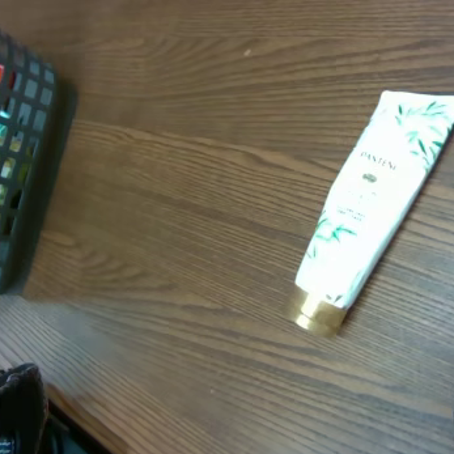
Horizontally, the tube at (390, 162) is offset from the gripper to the right.
